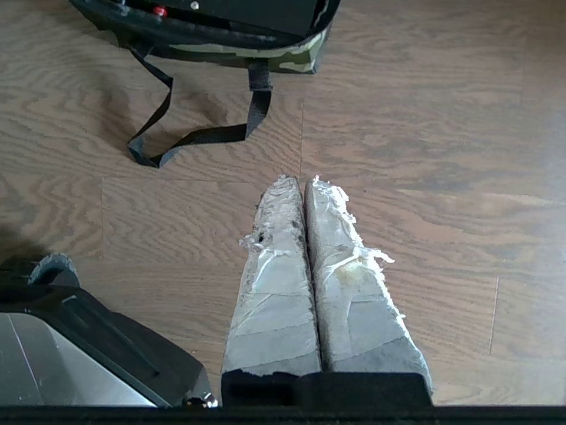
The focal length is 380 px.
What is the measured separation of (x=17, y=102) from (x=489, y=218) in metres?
0.74

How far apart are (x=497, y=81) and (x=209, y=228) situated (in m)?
0.48

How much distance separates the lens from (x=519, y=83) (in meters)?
0.56

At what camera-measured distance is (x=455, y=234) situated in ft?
1.92

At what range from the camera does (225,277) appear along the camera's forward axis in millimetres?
587

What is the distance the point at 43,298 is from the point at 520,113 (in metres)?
0.66

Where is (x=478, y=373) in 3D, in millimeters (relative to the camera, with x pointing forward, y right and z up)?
(615, 314, -260)

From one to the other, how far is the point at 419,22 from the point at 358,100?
0.465 feet

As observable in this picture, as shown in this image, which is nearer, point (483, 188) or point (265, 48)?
point (265, 48)

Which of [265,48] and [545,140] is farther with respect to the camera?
[545,140]

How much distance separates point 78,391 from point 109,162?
1.106ft

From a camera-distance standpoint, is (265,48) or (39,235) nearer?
(265,48)

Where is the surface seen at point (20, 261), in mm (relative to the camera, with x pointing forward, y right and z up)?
(482, -348, -65)

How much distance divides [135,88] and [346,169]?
0.34 m

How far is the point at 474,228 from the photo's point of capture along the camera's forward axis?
0.58 m

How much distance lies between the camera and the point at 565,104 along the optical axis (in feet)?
1.87

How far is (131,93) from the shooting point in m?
0.55

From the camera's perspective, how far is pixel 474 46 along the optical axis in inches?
21.99

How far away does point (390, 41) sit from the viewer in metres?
0.56

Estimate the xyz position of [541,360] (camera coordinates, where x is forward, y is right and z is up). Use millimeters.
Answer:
(616, 415, -238)

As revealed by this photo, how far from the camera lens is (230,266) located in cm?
58.5
